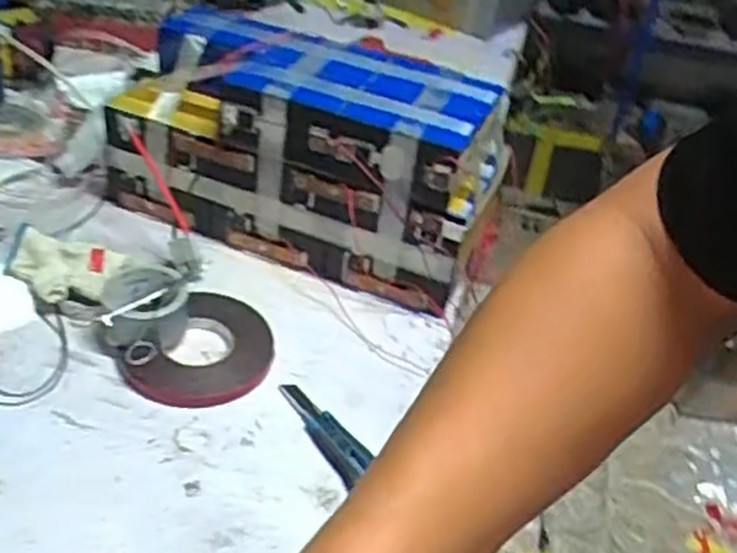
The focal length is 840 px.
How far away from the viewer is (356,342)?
983 millimetres

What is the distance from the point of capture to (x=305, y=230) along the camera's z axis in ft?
3.448

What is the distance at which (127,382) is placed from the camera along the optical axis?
2.922ft

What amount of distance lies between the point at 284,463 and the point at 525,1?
4.314 feet

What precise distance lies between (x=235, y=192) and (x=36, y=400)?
1.174 feet

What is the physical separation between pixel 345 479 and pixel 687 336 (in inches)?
20.21

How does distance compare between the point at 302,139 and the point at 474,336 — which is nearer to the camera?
the point at 474,336

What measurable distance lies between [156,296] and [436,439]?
2.115 ft

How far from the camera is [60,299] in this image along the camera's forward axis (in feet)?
3.164

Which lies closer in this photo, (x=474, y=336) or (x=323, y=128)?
(x=474, y=336)

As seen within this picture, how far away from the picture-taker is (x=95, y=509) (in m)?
0.759

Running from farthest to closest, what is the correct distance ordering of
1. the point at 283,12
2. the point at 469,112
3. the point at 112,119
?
the point at 283,12 > the point at 112,119 > the point at 469,112

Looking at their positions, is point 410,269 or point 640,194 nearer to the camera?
point 640,194

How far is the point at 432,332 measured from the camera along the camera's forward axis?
1019 millimetres

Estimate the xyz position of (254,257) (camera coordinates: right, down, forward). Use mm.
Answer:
(-149, -25, 1089)

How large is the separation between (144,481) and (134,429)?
0.217 ft

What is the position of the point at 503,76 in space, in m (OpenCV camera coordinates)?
(0.278, -0.416, 1.765)

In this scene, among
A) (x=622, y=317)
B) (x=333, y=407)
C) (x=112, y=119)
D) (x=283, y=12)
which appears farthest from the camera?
(x=283, y=12)

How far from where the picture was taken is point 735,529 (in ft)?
5.756

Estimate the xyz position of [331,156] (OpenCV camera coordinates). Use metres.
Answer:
(-0.044, -0.140, 0.973)

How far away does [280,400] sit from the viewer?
0.897 metres

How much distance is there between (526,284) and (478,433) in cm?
7.6

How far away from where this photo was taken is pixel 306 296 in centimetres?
104.6
